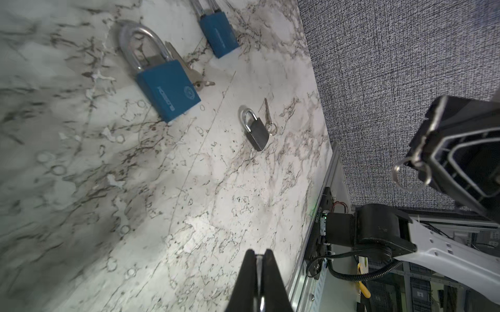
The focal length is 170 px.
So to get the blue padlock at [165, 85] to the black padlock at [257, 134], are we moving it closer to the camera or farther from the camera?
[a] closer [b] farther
b
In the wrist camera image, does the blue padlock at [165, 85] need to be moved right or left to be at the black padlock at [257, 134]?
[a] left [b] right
b
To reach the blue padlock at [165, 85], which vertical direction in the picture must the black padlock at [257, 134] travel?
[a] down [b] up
b
